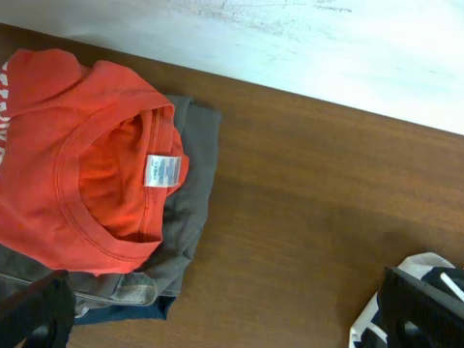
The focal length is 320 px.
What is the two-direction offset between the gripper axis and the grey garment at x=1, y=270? 23.3 centimetres to the left and 15.6 centimetres down
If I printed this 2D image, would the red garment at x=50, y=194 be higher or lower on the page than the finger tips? higher
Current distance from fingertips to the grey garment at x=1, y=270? 32.8 centimetres
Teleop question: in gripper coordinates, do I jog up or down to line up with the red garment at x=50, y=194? down
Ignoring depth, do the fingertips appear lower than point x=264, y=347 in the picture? no
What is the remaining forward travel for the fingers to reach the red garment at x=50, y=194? 20.0 centimetres
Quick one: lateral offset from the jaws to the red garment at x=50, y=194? 17.8 centimetres to the left
